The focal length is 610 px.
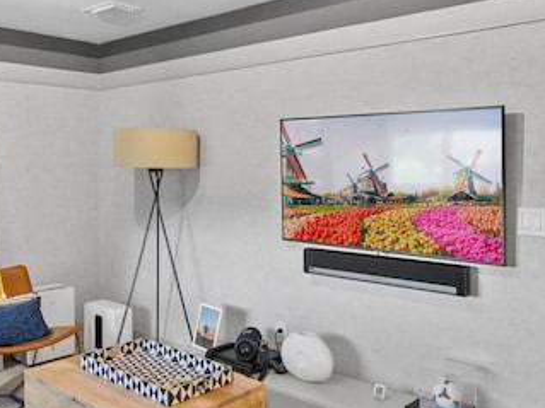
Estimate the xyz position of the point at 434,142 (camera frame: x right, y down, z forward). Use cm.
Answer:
(80, -31, 312)

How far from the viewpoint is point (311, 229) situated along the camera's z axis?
3611mm

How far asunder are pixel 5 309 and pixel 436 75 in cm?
282

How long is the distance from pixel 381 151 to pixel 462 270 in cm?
73

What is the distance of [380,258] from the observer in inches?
132

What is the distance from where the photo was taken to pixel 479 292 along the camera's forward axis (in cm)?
308

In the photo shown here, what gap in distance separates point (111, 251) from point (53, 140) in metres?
1.02

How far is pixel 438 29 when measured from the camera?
10.1ft

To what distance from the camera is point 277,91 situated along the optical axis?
375 cm

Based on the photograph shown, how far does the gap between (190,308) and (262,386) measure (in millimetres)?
1580

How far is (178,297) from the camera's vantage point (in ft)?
14.6

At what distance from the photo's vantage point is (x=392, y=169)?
3.28 m

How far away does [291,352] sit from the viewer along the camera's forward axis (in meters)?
3.45

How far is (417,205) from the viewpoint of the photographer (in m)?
3.21

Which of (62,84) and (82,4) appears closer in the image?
(82,4)

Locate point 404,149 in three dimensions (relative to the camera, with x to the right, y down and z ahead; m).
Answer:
(0.67, -0.29, 3.23)

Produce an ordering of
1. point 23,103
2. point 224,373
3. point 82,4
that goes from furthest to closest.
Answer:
1. point 23,103
2. point 82,4
3. point 224,373

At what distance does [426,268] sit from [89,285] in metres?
2.87

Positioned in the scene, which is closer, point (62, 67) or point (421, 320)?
point (421, 320)

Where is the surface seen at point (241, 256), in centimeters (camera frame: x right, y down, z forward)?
(-21, 34, 401)

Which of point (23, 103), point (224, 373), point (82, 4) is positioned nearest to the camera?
point (224, 373)

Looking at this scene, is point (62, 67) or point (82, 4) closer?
point (82, 4)

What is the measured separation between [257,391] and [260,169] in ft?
4.89
